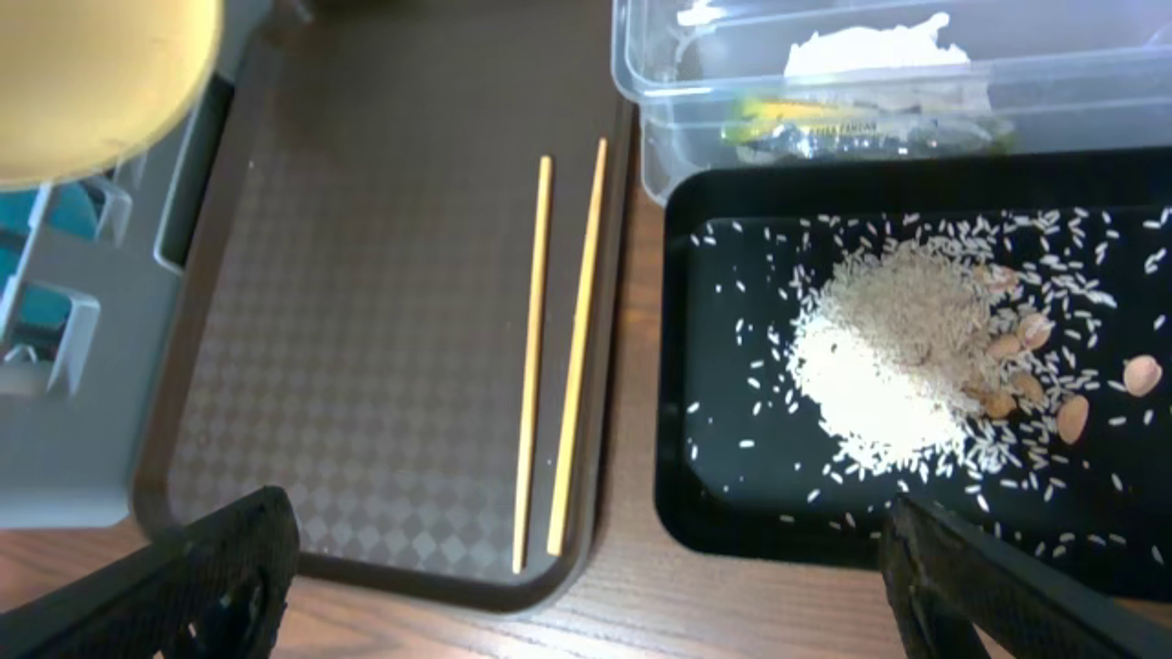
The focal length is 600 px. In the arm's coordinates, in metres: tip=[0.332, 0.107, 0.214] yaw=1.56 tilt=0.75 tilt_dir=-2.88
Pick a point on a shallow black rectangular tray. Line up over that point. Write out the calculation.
Shallow black rectangular tray: at (729, 487)
Spot straight below the gripper: (689, 519)
Offset right in the picture ≈ 0.021 m
Offset up in the picture ≈ 0.015 m
Picture right, in the arm's axes = (cos(yaw), sin(yaw)) = (cos(1.56), sin(1.56)) = (0.011, 1.000)
Picture up, in the arm's axes = (-sin(yaw), cos(yaw)) = (-1.000, 0.011)
Move = offset right * picture right + offset up * picture up = 0.021 * (0.011, 1.000) + 0.015 * (-1.000, 0.011) = (-0.015, 0.021) m
New position = tip + move = (0.332, 0.107) + (-0.015, 0.021) = (0.317, 0.128) m
Distance to move = sqrt((-0.015)^2 + 0.021^2) = 0.026 m
Lined up already (within 0.02 m)? 0.026 >= 0.02, so no
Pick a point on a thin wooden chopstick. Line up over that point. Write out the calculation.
Thin wooden chopstick: at (568, 440)
Spot straight below the gripper: (689, 519)
Offset right in the picture ≈ -0.061 m
Offset up in the picture ≈ 0.040 m
Picture right, in the arm's axes = (cos(yaw), sin(yaw)) = (cos(1.56), sin(1.56)) = (0.011, 1.000)
Picture up, in the arm's axes = (-sin(yaw), cos(yaw)) = (-1.000, 0.011)
Move = offset right * picture right + offset up * picture up = -0.061 * (0.011, 1.000) + 0.040 * (-1.000, 0.011) = (-0.041, -0.061) m
New position = tip + move = (0.332, 0.107) + (-0.041, -0.061) = (0.291, 0.046) m
Distance to move = sqrt((-0.041)^2 + (-0.061)^2) = 0.073 m
Lined up already (within 0.02 m)? 0.073 >= 0.02, so no
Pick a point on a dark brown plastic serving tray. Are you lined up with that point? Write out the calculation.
Dark brown plastic serving tray: at (339, 396)
Spot straight below the gripper: (689, 519)
Offset right in the picture ≈ -0.209 m
Offset up in the picture ≈ 0.070 m
Picture right, in the arm's axes = (cos(yaw), sin(yaw)) = (cos(1.56), sin(1.56)) = (0.011, 1.000)
Picture up, in the arm's axes = (-sin(yaw), cos(yaw)) = (-1.000, 0.011)
Move = offset right * picture right + offset up * picture up = -0.209 * (0.011, 1.000) + 0.070 * (-1.000, 0.011) = (-0.072, -0.208) m
New position = tip + move = (0.332, 0.107) + (-0.072, -0.208) = (0.260, -0.101) m
Distance to move = sqrt((-0.072)^2 + (-0.208)^2) = 0.220 m
Lined up (within 0.02 m)? 0.220 >= 0.02, so no
